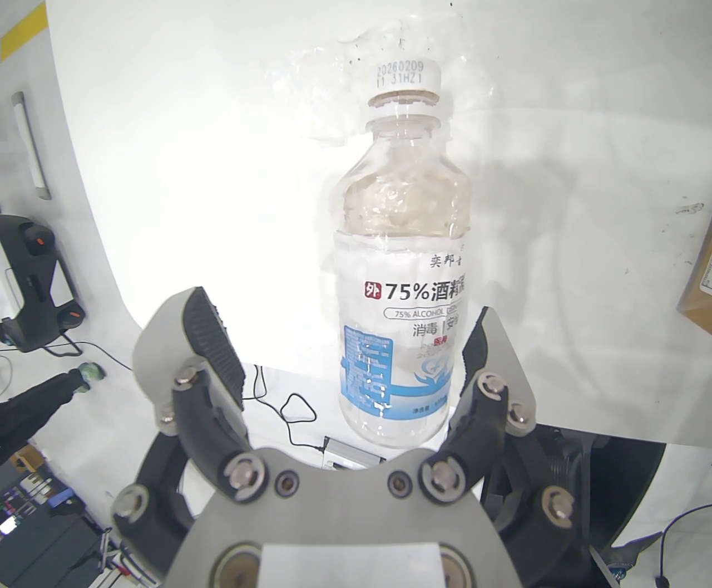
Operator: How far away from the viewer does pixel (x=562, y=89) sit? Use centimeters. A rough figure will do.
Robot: Roughly 11 cm.
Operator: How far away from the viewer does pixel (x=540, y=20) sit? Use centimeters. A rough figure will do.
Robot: Roughly 10 cm.
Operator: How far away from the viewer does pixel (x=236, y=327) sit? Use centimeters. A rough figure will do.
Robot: Roughly 24 cm.
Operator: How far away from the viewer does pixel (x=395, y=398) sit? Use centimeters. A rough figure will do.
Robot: Roughly 12 cm.
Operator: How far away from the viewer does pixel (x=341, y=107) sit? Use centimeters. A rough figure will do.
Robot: Roughly 14 cm.
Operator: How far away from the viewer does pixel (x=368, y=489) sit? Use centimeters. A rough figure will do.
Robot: Roughly 6 cm.
